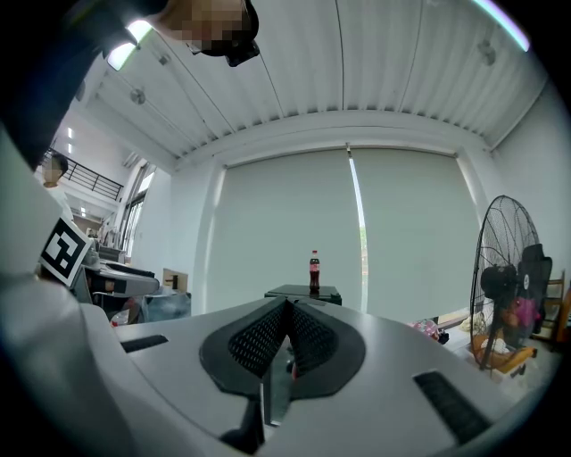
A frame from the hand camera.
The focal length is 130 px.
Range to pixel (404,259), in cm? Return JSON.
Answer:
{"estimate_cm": 99.6}
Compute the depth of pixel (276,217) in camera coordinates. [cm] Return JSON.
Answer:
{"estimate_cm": 141.4}
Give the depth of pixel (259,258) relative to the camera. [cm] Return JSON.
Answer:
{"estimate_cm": 134.9}
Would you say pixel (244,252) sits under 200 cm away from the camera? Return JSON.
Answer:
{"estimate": true}
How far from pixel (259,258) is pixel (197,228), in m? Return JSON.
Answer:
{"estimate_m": 0.827}
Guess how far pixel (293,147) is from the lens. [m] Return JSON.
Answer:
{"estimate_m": 1.518}
